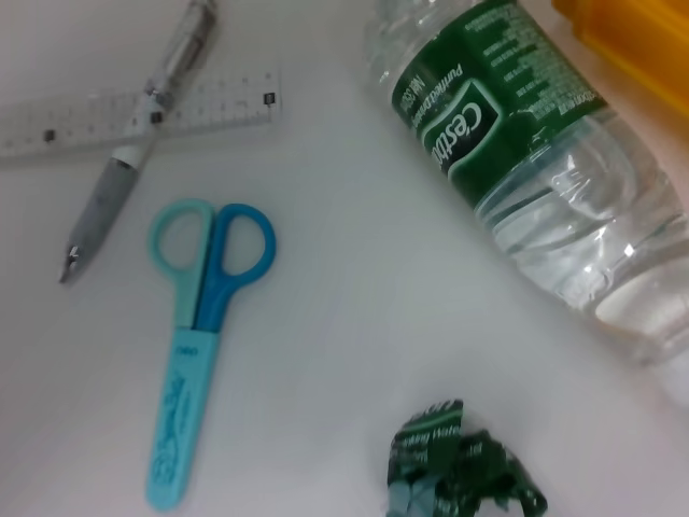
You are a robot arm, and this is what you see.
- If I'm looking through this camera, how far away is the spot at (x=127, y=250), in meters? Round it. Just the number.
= 0.28
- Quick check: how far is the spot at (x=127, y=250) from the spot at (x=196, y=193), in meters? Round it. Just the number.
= 0.04
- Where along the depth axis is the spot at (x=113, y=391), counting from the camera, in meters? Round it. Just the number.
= 0.26
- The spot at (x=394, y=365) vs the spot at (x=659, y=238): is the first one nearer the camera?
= no
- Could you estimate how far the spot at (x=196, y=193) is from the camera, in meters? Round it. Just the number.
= 0.28
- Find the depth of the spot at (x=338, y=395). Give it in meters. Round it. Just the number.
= 0.26
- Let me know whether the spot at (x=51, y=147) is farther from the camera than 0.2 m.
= yes
